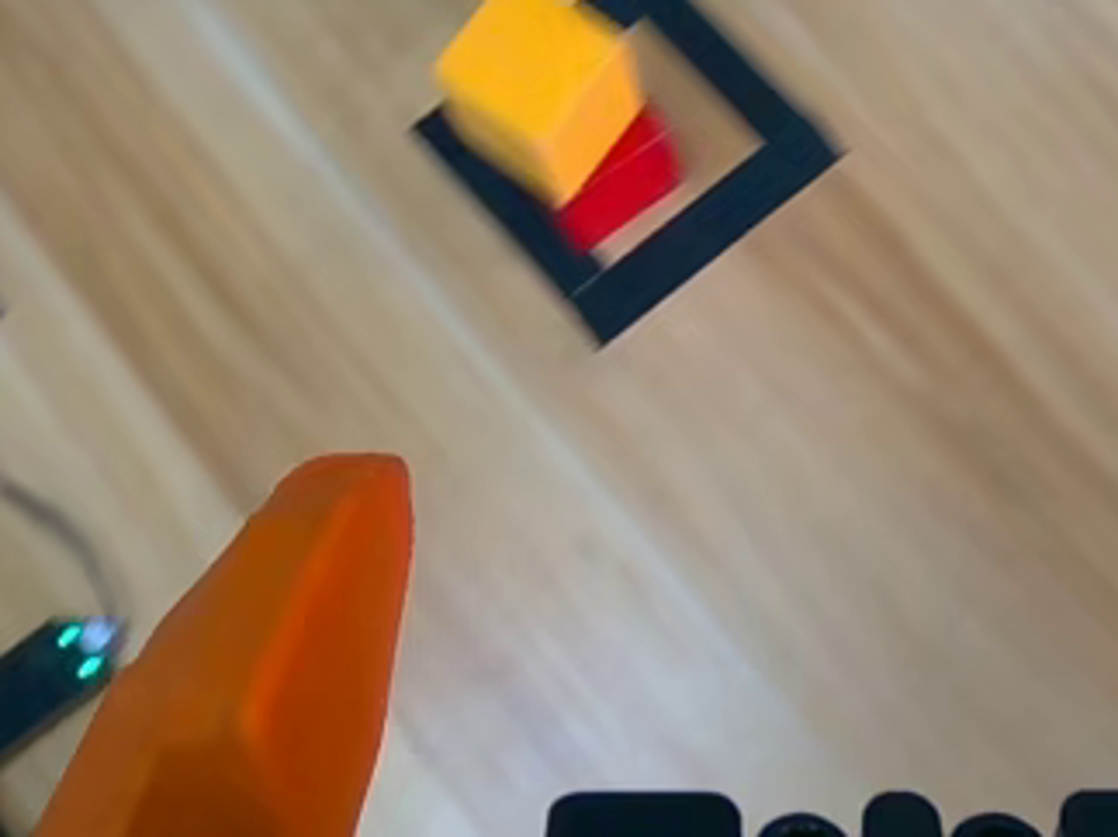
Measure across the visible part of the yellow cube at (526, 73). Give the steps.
Physical size ≈ 5.2 cm
Opposite edges: (468, 28), (615, 143)
Apparent size = √((615 − 468)² + (143 − 28)²) = 187 px
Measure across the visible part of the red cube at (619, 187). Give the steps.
Physical size ≈ 4.5 cm
Opposite edges: (570, 237), (670, 137)
Apparent size = √((670 − 570)² + (237 − 137)²) = 141 px
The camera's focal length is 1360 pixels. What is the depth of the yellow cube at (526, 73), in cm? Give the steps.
Depth = focal length × physical size / apparent size = 1360 × 5.2 / 187 = 37.8 cm
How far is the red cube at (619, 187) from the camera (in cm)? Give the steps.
Depth = focal length × physical size / apparent size = 1360 × 4.5 / 141 = 43.4 cm
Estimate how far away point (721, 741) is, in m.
0.402
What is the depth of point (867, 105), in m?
0.444
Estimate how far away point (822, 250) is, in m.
0.434
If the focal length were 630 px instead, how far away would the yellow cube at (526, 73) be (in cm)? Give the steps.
Depth = focal length × physical size / apparent size = 630 × 5.2 / 187 = 17.5 cm
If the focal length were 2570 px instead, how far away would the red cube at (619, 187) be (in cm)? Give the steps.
Depth = focal length × physical size / apparent size = 2570 × 4.5 / 141 = 82.0 cm
